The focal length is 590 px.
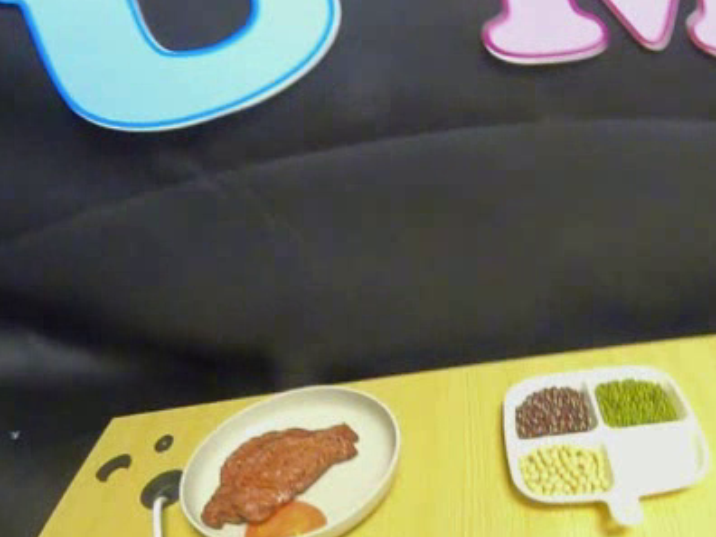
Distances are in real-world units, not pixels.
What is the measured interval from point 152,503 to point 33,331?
0.327m

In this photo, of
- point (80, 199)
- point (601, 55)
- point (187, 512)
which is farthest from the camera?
point (80, 199)

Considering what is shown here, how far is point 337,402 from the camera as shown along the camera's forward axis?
0.546 meters

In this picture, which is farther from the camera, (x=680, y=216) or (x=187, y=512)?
(x=680, y=216)

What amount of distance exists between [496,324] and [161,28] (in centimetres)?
47.1

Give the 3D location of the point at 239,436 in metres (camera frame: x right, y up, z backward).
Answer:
(-0.115, -0.181, -0.538)

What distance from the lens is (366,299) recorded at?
0.604 m

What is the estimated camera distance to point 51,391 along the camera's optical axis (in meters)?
0.707

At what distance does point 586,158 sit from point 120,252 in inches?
18.73

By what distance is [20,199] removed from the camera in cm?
58.5

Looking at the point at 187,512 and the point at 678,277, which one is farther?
the point at 678,277

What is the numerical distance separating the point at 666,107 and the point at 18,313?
75.1cm

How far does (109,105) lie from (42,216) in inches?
6.55

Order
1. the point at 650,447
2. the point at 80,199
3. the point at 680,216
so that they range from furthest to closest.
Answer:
the point at 80,199, the point at 680,216, the point at 650,447

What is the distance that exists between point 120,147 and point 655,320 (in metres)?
0.579

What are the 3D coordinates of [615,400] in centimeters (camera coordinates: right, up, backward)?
(21.4, -11.3, -44.6)

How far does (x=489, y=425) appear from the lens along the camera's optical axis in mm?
483

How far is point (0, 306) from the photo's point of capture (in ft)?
2.129

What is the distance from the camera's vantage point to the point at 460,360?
0.622m

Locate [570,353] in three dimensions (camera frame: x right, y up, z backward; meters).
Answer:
(0.213, -0.088, -0.564)

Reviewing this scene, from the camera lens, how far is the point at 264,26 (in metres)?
0.488

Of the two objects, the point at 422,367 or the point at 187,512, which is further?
the point at 422,367

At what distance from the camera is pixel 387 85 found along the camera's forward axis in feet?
1.675
